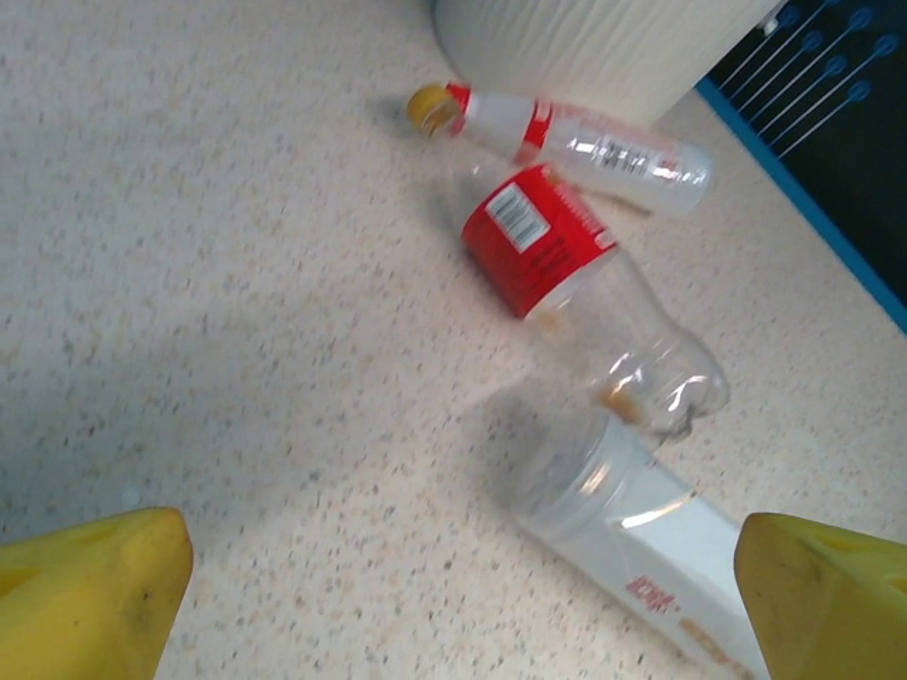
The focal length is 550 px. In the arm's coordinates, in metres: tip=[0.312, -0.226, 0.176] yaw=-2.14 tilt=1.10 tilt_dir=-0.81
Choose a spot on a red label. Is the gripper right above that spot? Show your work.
Red label: pixel (533, 233)
Where the gripper would land: (292, 625)
Offset right in the image ≈ 0.087 m
Offset up in the image ≈ 0.190 m
Image right, in the arm's axes = (cos(yaw), sin(yaw)) = (cos(-2.14), sin(-2.14)) = (-0.539, -0.842)
Image up, in the arm's axes = (-sin(yaw), cos(yaw)) = (0.842, -0.539)
Move = offset right × image right + offset up × image up = 0.087 × (-0.539, -0.842) + 0.190 × (0.842, -0.539) = (0.113, -0.176) m
Goal = tip + move = (0.312, -0.226) + (0.113, -0.176) = (0.425, -0.402) m
Distance to move = √(0.113² + (-0.176)²) = 0.209 m
Lined up (within 0.02 m)? 0.209 ≥ 0.02, so no
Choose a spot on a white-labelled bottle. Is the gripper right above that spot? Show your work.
White-labelled bottle: pixel (659, 173)
Where the gripper would land: (292, 625)
Offset right in the image ≈ 0.206 m
Offset up in the image ≈ 0.302 m
Image right, in the arm's axes = (cos(yaw), sin(yaw)) = (cos(-2.14), sin(-2.14)) = (-0.539, -0.842)
Image up, in the arm's axes = (-sin(yaw), cos(yaw)) = (0.842, -0.539)
Move = offset right × image right + offset up × image up = 0.206 × (-0.539, -0.842) + 0.302 × (0.842, -0.539) = (0.143, -0.336) m
Goal = tip + move = (0.312, -0.226) + (0.143, -0.336) = (0.455, -0.562) m
Distance to move = √(0.143² + (-0.336)²) = 0.365 m
Lined up (within 0.02 m)? 0.365 ≥ 0.02, so no
